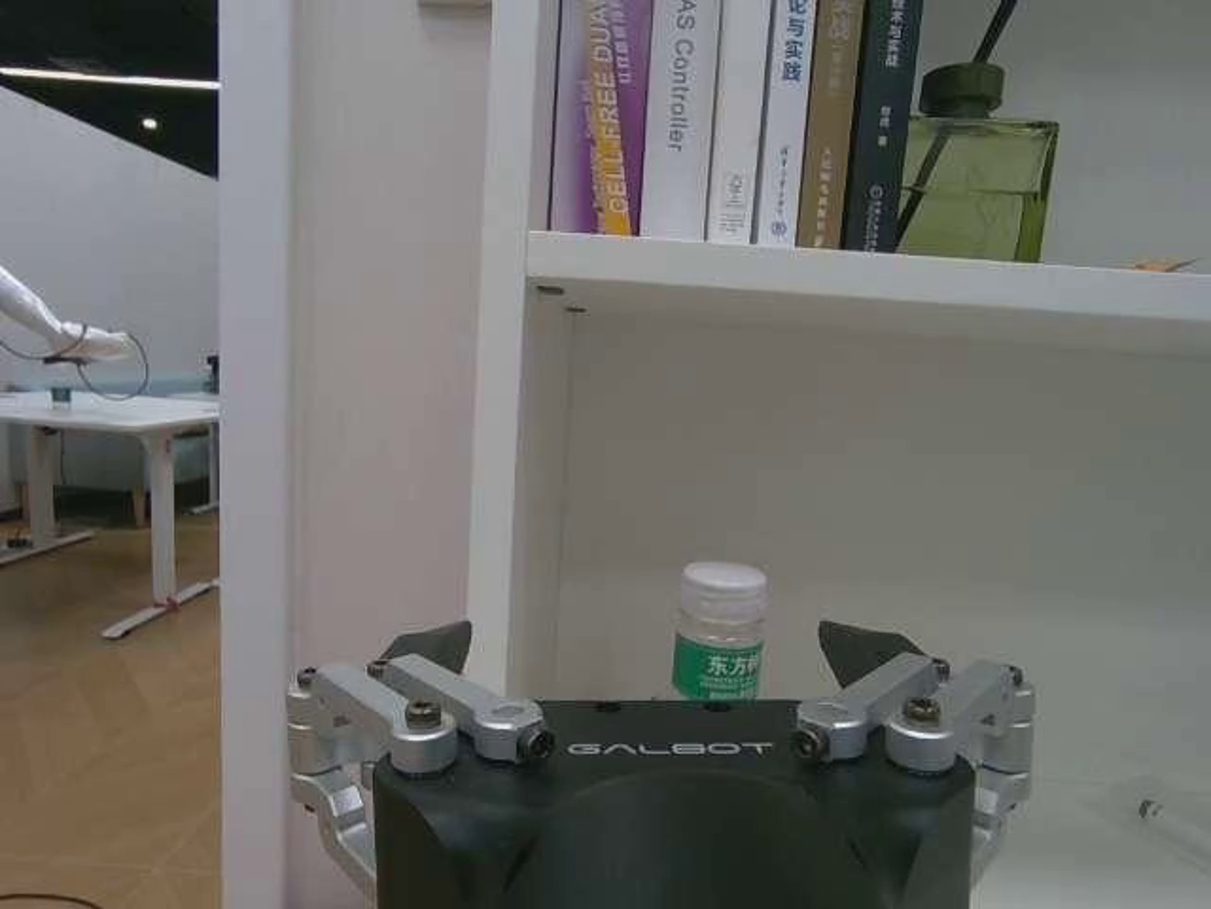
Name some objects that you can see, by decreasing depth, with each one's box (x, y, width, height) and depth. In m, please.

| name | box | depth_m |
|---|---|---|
| white table | [0, 392, 219, 248] | 2.500 |
| green glass bottle | [899, 62, 161, 201] | 0.392 |
| purple book | [551, 0, 102, 235] | 0.337 |
| white book | [640, 0, 79, 241] | 0.334 |
| brown book | [797, 0, 70, 248] | 0.330 |
| white book | [708, 0, 64, 244] | 0.330 |
| clear bottle with green label | [672, 562, 96, 139] | 0.329 |
| white book | [757, 0, 60, 246] | 0.327 |
| black book | [844, 0, 81, 252] | 0.326 |

